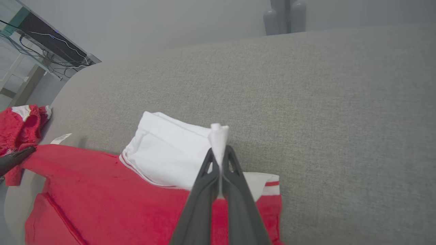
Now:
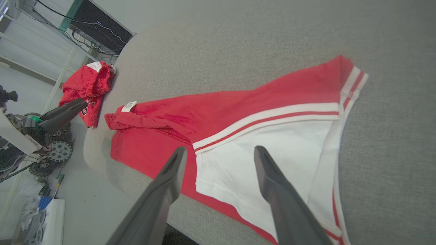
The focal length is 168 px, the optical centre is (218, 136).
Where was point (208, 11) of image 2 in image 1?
[156, 84]
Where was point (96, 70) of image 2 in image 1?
[23, 118]
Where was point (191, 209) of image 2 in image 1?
out of view
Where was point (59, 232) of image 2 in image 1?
out of view
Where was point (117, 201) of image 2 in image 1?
out of view
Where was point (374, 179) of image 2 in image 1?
out of view
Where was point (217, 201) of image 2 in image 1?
out of view
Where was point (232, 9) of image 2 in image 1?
[179, 95]
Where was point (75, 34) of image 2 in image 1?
[24, 39]
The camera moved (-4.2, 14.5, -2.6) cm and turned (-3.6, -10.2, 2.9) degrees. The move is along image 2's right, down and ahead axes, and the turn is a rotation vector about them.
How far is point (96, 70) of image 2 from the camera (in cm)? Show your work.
Match in image 1: (23, 118)
Lens distortion: too large to triangulate
Depth ≈ 48.8 cm
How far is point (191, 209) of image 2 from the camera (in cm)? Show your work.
Match in image 1: out of view, so can't triangulate
Depth ≈ 23.1 cm
